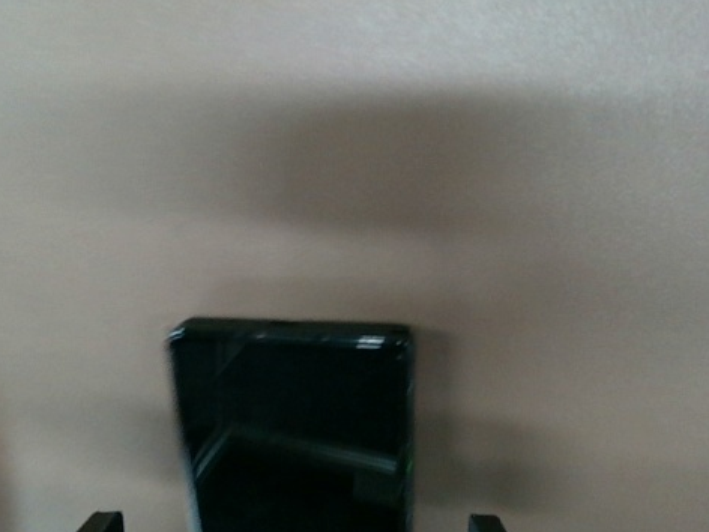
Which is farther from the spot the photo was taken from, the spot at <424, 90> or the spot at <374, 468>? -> the spot at <374, 468>
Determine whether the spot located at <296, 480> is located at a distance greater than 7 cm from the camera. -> yes
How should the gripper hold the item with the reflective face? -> Gently, by its side edges.
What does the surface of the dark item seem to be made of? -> It seems to be made of smooth glass or glossy plastic.
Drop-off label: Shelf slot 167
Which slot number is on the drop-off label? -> Slot 167.
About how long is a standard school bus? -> A full-size school bus is roughly 11 to 14 meters long.
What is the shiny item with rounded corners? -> It looks like a flat black device, possibly a phone, with a reflective face.
